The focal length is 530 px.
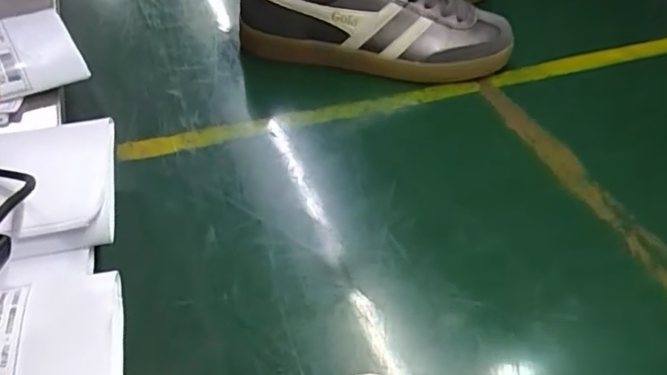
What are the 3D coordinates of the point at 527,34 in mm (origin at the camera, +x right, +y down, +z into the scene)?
(413, -326, 1125)

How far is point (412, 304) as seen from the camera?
0.348 m

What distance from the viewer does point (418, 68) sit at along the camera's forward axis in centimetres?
51.5

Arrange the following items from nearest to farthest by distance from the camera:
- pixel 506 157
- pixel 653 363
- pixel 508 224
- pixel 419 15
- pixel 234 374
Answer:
1. pixel 234 374
2. pixel 653 363
3. pixel 508 224
4. pixel 506 157
5. pixel 419 15

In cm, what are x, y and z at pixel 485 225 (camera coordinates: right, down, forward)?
(11.3, 2.8, 39.6)

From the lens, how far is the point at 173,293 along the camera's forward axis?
1.115 feet

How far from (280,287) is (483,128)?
0.810ft

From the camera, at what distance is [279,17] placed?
1.674ft

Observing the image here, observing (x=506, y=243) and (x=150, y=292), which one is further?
(x=506, y=243)

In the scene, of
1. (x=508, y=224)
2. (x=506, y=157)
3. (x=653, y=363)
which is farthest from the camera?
(x=506, y=157)

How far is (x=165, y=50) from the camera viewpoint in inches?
21.31

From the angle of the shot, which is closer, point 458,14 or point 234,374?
point 234,374

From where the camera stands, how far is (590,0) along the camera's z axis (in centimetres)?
104.8

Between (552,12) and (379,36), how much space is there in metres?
0.723

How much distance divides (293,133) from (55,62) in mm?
210

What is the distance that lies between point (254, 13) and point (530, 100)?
0.299 metres

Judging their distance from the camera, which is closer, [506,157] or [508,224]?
[508,224]

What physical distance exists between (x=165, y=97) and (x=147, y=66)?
0.173 feet

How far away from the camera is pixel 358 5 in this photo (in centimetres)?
49.5

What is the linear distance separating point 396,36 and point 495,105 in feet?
0.385

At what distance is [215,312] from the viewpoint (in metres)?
0.330

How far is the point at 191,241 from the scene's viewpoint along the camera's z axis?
36.8 centimetres

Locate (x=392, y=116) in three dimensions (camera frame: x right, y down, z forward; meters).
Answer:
(0.053, -0.065, 0.477)
